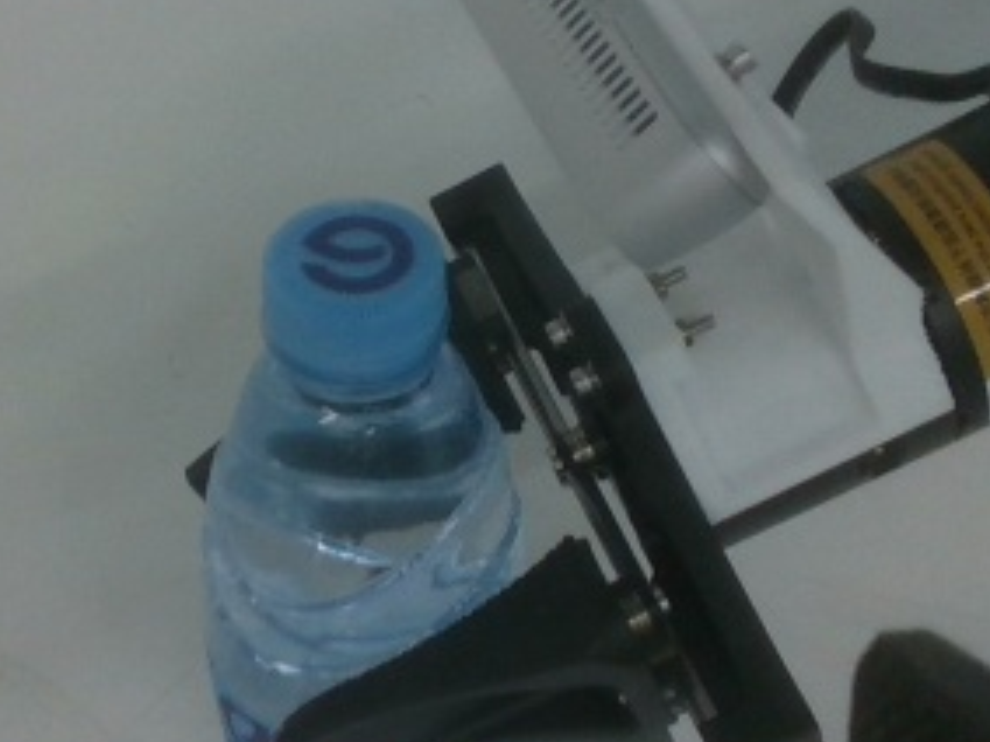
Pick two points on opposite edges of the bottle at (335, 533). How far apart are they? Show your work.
Actual span: about 5.9 cm
Endpoints: (204, 533), (519, 533)
Span in pixels = 519 - 204 = 315 px
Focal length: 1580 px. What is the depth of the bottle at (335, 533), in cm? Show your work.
Depth = focal length * actual span / span in pixels = 1580 * 5.9 / 315 = 29.6 cm
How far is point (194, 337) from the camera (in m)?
0.472
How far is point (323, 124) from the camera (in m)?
0.534
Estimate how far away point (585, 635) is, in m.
0.264
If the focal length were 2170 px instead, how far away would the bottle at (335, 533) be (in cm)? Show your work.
Depth = focal length * actual span / span in pixels = 2170 * 5.9 / 315 = 40.6 cm
